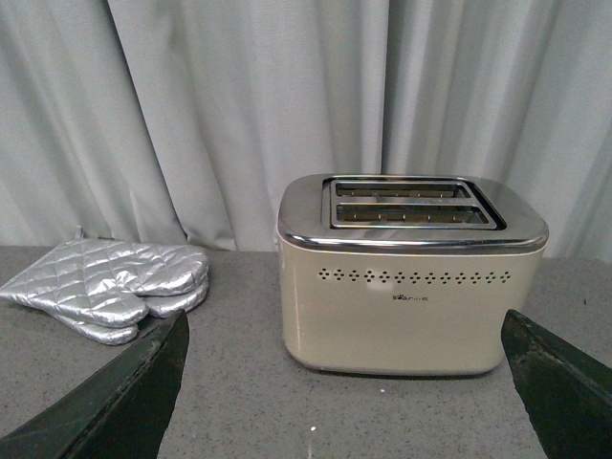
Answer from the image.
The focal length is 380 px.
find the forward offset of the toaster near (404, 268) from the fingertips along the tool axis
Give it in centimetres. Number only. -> 19.2
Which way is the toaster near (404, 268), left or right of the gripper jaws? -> right
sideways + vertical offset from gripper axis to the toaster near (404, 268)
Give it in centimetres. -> 7.6 to the right, 11.9 down
